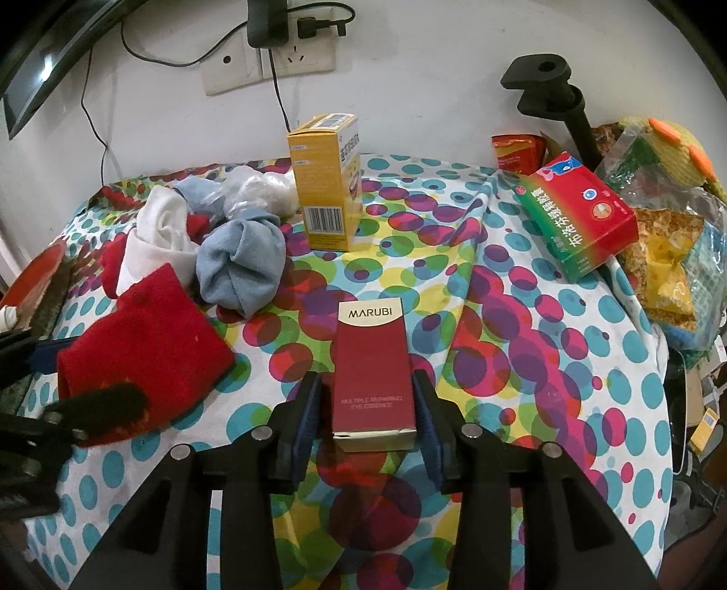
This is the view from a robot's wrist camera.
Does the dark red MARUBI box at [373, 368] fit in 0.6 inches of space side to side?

no

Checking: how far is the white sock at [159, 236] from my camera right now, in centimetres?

12.6 centimetres

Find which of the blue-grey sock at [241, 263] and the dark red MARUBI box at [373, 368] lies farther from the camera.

the blue-grey sock

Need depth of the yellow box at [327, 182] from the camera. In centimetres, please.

15.2 centimetres

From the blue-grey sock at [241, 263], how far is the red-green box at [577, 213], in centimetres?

22.7 centimetres

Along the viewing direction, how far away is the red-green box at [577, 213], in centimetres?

15.3 centimetres

